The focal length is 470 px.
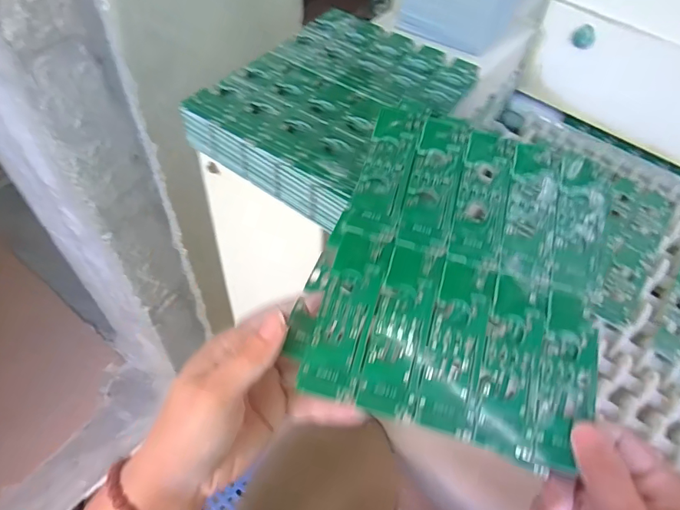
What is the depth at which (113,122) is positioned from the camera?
63.4 cm

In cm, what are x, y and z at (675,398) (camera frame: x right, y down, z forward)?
(29.6, 12.6, 41.3)

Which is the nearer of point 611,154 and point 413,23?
point 413,23

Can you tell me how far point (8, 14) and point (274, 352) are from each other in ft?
1.527

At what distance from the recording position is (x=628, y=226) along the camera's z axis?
1.693 ft

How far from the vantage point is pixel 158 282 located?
35.84 inches

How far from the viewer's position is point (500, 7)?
497 millimetres

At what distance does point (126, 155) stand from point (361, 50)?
1.368ft

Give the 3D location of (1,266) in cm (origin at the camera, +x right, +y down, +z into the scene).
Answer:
(-128.1, 4.5, 177.2)

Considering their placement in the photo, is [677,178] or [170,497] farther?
[677,178]

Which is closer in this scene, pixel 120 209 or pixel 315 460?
pixel 315 460

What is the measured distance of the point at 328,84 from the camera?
1.303 feet

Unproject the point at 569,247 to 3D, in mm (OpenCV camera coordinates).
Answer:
(151, -5, 308)

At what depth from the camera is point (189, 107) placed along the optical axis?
1.190ft

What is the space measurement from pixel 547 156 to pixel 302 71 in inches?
8.39

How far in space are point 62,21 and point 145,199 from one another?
0.302 metres

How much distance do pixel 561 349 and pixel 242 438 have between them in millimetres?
198

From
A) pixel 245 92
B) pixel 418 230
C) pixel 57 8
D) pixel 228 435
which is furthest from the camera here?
pixel 57 8

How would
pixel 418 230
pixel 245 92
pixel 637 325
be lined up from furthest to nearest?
1. pixel 637 325
2. pixel 245 92
3. pixel 418 230

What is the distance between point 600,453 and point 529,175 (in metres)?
0.180

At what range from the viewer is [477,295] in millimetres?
291

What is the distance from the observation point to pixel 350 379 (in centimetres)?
26.6

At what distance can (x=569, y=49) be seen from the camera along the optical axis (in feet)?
1.872
